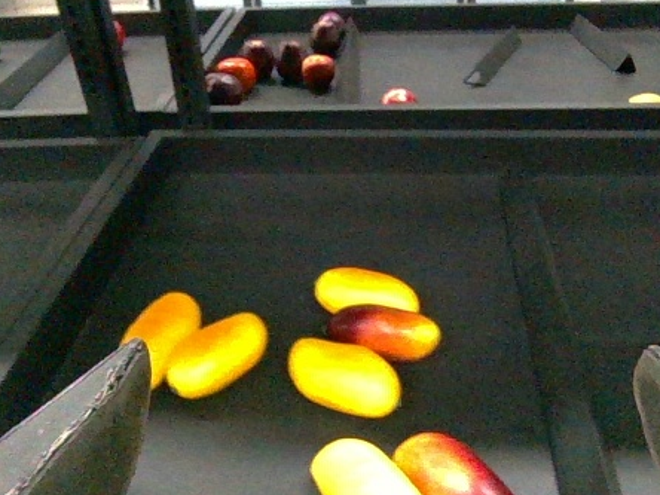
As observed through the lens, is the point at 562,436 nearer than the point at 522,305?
Yes

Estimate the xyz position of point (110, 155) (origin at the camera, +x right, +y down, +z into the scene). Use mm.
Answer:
(-366, -154, 990)

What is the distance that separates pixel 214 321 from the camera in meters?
0.713

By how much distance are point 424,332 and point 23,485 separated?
58.0 cm

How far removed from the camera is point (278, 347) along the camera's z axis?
671 millimetres

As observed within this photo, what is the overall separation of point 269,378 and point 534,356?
0.282 meters

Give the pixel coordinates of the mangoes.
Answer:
(370, 494)

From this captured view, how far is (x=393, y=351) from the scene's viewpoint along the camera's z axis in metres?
0.626

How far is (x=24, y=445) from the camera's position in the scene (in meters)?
0.074

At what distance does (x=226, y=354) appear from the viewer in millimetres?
617

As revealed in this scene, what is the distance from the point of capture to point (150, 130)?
3.449 ft

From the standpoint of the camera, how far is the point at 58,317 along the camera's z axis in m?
0.623

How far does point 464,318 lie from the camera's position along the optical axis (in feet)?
2.288

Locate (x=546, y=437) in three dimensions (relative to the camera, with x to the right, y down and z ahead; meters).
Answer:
(0.204, 0.179, 0.556)

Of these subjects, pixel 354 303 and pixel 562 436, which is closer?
pixel 562 436

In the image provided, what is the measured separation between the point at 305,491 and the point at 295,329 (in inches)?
8.25

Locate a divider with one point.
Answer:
(546,312)

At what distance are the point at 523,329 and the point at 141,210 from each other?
1.853 ft

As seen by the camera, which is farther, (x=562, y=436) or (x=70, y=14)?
(x=70, y=14)
